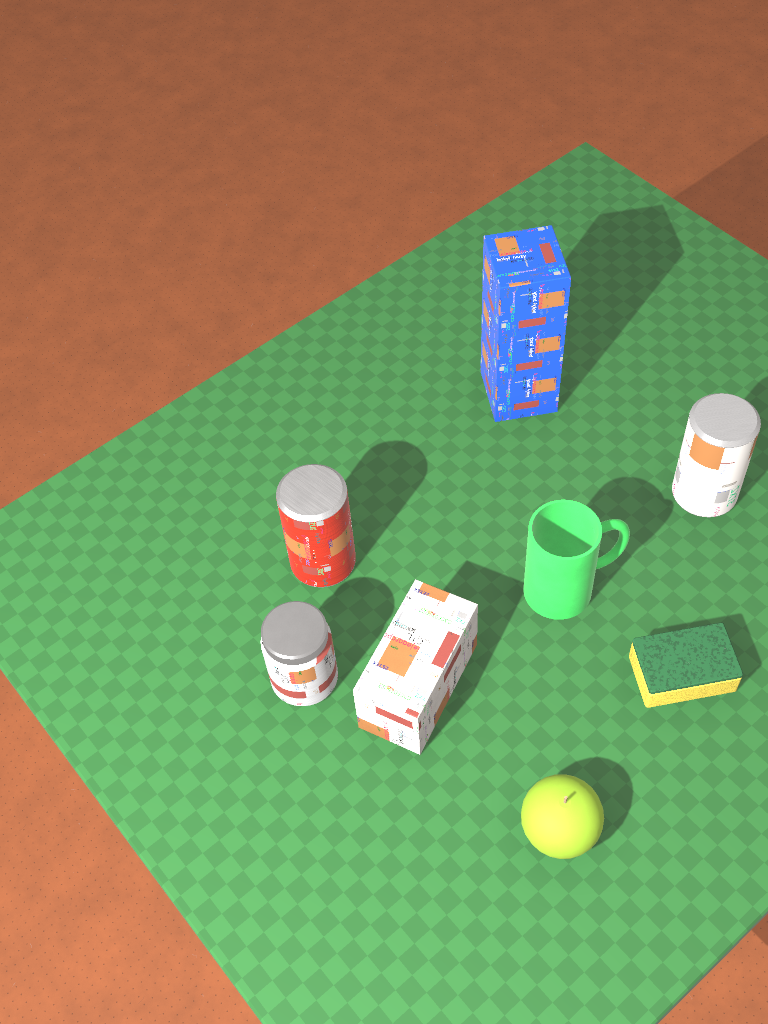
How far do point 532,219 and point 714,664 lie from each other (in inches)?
25.43

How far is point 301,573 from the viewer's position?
1181mm

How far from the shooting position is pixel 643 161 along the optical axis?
2961 mm

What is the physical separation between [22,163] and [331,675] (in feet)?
7.852

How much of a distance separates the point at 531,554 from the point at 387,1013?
40.9 cm

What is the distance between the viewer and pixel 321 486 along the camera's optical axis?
3.660 ft

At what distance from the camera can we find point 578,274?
1427mm

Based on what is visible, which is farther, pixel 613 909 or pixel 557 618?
pixel 557 618

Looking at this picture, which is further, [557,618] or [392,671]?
[557,618]

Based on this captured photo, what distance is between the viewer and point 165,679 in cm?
114.6

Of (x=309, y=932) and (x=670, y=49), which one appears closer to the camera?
(x=309, y=932)

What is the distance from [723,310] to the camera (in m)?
1.382

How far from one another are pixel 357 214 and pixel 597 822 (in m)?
2.154

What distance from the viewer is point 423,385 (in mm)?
1340

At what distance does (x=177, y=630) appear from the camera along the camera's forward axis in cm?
117.6

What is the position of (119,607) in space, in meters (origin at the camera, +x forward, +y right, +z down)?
(1.195, -0.261, 0.094)

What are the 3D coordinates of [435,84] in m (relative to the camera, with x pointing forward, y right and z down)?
(3.178, 0.135, -1.123)
